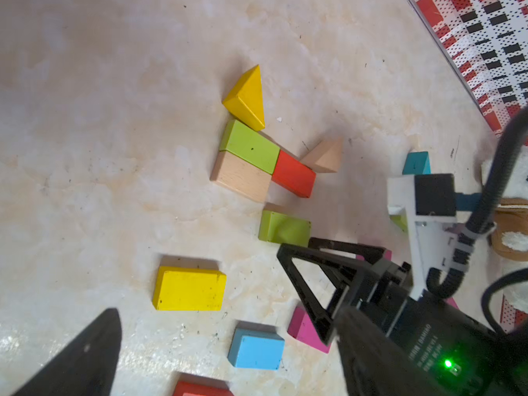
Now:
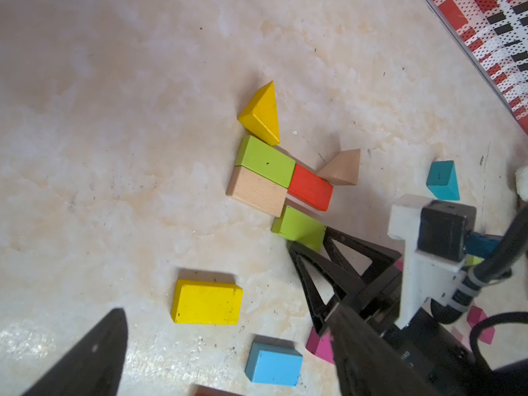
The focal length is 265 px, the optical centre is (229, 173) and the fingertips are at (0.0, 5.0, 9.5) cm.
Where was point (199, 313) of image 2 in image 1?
[181, 300]
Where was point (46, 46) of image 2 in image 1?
[14, 13]
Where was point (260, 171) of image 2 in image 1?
[245, 156]
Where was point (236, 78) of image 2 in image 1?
[221, 61]
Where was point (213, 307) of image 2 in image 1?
[196, 294]
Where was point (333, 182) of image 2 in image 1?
[316, 170]
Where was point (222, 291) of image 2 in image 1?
[205, 278]
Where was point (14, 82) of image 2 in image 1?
out of view
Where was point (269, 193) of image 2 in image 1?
[253, 179]
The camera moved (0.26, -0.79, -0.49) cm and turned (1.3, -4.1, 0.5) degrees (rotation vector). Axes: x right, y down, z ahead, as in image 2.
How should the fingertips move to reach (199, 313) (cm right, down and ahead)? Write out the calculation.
In image 1: (181, 300)
Lens distortion: small
Without the rotation = (181, 300) rotated by (-1.3, 4.1, -0.5) degrees = (201, 306)
Parallax in y = 306 − 313 = -7 px, too small to triangulate
Estimated depth ≈ 22.7 cm
Right of the camera ≈ -2.6 cm
Down from the camera ≈ 11.2 cm
Offset = (right, down, depth) − fingertips = (-2.6, 11.2, 22.7) − (0.0, 5.0, 9.5) = (-2.6, 6.2, 13.2) cm
Is that point where the fingertips would close? no
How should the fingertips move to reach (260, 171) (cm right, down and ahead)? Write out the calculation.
In image 1: (245, 156)
Lens distortion: small
Without the rotation = (245, 156) rotated by (-1.3, 4.1, -0.5) degrees = (264, 162)
Parallax in y = 162 − 171 = -9 px, too small to triangulate
Estimated depth ≈ 26.1 cm
Right of the camera = (x − centre x) × depth ÷ focal length = (260 − 229) × 26.1 ÷ 265 = 3.1 cm
Down from the camera = (y − centre y) × depth ÷ focal length = (171 − 173) × 26.1 ÷ 265 = -0.2 cm
Offset = (right, down, depth) − fingertips = (3.1, -0.2, 26.1) − (0.0, 5.0, 9.5) = (3.1, -5.2, 16.6) cm
Is that point where the fingertips would close? no
